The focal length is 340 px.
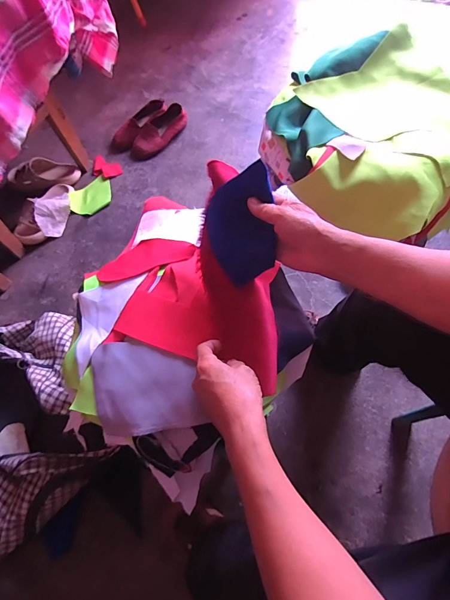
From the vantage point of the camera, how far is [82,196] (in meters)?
1.01

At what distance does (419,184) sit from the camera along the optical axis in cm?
43.5

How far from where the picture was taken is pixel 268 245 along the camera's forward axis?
1.352 ft

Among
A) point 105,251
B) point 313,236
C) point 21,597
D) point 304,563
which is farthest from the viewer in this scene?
point 105,251

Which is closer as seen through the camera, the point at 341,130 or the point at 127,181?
the point at 341,130

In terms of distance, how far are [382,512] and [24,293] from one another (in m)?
0.95

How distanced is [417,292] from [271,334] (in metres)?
0.19

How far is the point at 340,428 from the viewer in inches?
27.92

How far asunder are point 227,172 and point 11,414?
2.352 ft

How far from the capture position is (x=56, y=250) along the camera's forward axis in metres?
0.95

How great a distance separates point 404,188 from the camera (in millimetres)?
436

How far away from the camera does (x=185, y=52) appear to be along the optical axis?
129.1 centimetres

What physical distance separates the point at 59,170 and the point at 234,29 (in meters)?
0.93

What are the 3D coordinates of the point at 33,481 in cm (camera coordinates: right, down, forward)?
(-34.7, 32.8, 61.7)

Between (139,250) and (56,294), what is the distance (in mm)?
471

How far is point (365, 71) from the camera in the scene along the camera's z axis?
1.650 feet

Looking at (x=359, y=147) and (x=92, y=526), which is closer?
(x=359, y=147)

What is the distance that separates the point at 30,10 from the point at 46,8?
33 mm

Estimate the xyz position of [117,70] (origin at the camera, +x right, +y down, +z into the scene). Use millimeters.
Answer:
(-387, -826, 1223)

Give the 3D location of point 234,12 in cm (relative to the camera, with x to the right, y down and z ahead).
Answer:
(3.8, -117.3, 138.7)

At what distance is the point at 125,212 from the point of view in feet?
3.25

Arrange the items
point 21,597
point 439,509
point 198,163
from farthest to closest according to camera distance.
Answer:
point 198,163, point 21,597, point 439,509

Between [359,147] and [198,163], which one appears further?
[198,163]
